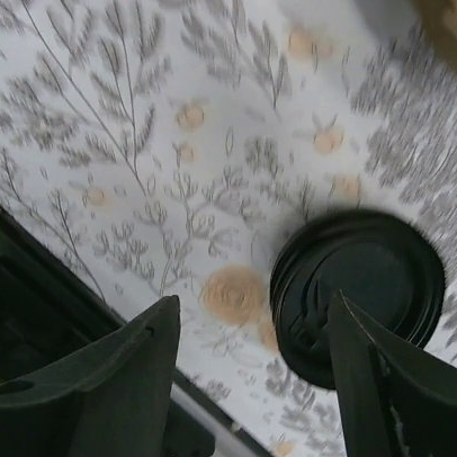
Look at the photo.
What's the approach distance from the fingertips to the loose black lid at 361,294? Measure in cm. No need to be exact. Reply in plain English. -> Only counting the approach direction, the loose black lid at 361,294 is forward of the fingertip plane by 5 cm.
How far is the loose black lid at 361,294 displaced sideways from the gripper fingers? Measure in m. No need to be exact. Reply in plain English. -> Seen from the wrist camera, the loose black lid at 361,294 is offset from the fingertips by 0.06 m right.
